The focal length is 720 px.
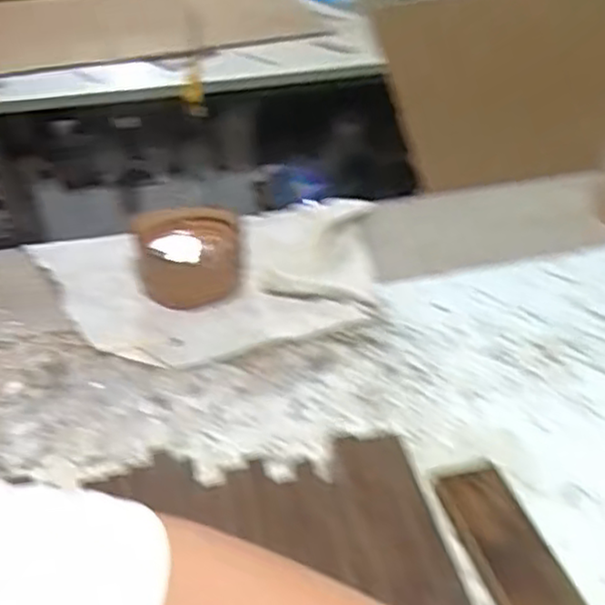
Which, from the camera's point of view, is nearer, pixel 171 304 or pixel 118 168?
pixel 171 304

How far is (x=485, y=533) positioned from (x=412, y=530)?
0.178 feet

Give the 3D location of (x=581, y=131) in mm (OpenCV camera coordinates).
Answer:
(518, -320, 1456)

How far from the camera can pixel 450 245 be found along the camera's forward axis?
0.770 metres

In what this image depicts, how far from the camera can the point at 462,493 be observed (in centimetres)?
49.1

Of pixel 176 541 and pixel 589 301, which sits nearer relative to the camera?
pixel 176 541

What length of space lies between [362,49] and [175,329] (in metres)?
0.801

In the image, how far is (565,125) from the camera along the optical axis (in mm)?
1450

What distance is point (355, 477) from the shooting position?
0.453 metres

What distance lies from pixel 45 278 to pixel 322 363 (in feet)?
0.985

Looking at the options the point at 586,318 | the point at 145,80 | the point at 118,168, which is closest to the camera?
the point at 586,318

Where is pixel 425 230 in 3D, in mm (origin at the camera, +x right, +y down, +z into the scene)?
(125, -74, 778)

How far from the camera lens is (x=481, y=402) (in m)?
0.584

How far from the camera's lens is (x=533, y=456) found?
0.543 m

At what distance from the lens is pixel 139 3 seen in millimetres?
1734

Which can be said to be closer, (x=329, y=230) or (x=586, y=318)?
(x=586, y=318)

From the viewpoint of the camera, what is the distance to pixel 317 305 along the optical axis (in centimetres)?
66.0

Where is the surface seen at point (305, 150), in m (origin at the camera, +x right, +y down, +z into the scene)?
(0.003, -0.357, 1.736)

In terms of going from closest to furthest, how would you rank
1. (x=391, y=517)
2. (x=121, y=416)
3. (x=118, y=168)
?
(x=391, y=517)
(x=121, y=416)
(x=118, y=168)

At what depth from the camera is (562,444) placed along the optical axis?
551 millimetres

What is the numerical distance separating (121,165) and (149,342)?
1176mm

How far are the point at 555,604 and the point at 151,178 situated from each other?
1.467m

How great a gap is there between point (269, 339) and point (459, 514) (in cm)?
22.8
